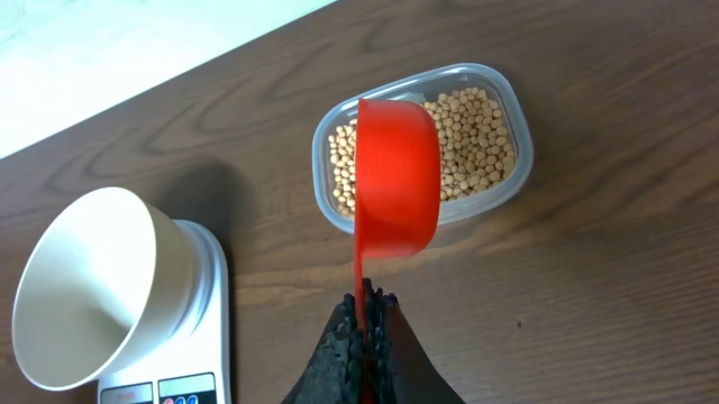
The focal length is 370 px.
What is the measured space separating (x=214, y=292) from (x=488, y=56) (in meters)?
0.350

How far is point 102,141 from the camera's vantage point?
1.761ft

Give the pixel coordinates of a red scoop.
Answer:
(393, 181)

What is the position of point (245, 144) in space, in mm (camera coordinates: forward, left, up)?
(429, 130, 66)

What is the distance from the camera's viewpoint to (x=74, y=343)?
1.096ft

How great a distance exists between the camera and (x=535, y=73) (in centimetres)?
33.0

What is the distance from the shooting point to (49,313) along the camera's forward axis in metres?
0.339

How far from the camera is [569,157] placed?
296 millimetres

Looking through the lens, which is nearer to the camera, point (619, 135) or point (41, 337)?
point (619, 135)

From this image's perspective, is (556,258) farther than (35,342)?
No

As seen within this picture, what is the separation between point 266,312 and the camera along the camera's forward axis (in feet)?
1.141

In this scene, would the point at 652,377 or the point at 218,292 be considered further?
the point at 218,292

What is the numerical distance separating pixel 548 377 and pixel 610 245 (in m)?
0.106

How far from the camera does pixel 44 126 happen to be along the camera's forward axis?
56.9 centimetres

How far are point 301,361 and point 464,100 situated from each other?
0.850 feet

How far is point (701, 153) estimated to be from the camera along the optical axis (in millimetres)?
264

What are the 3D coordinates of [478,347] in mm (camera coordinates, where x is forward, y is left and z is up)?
(274, -92, -111)

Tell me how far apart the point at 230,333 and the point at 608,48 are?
433mm
